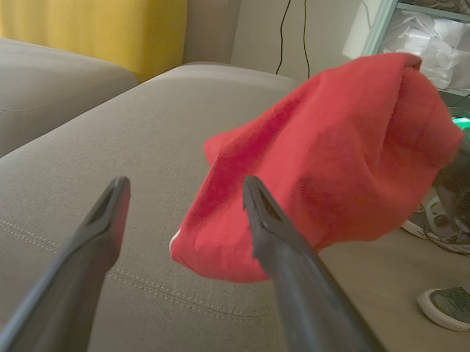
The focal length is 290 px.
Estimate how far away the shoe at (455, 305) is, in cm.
67.4
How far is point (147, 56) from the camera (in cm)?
108.5
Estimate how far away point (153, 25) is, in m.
1.049
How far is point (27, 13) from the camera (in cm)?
120.0
